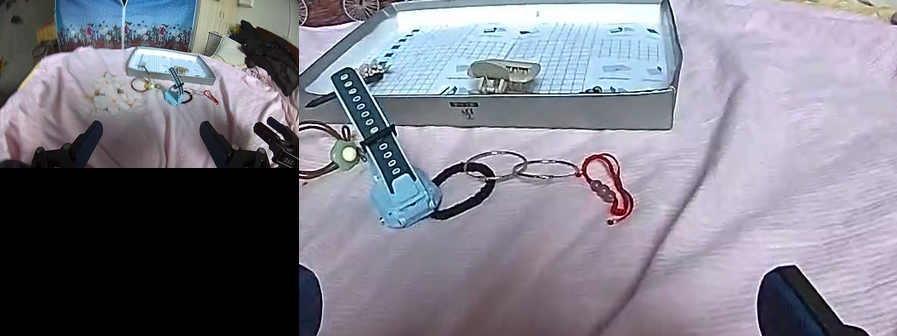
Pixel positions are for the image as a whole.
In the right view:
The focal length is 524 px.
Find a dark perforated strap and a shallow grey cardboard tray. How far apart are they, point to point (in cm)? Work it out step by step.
Dark perforated strap: at (396, 188), depth ≈ 31.6 cm
Shallow grey cardboard tray: at (549, 113), depth ≈ 40.2 cm
Gap across the image ≈ 10.8 cm
Depth gap = 40.2 − 31.6 = 8.6 cm
Distance = √(gap across the image² + depth gap²) = √(10.8² + 8.6²) = 13.8 cm
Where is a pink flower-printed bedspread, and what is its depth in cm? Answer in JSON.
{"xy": [847, 209], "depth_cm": 27.1}
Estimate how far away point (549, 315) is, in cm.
24.1
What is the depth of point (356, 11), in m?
1.21
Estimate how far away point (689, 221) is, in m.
0.28
